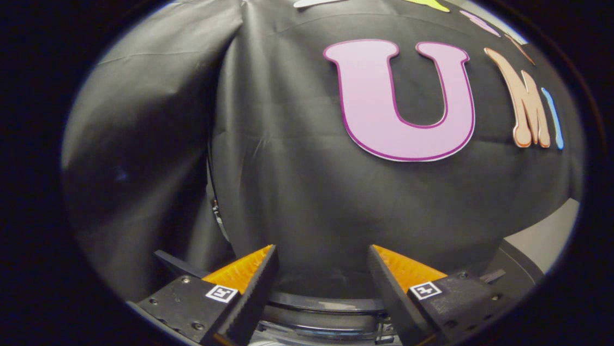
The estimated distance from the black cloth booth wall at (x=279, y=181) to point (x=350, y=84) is 228 millimetres.
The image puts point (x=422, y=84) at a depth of 219 millimetres.
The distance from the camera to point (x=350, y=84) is 262 millimetres.
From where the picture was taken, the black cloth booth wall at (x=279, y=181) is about 315 millimetres away.
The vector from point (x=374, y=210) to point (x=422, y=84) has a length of 265 millimetres.
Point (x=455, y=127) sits 210 millimetres from the camera.
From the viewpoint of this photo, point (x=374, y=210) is 280 millimetres away.
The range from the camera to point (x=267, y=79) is 296 millimetres.
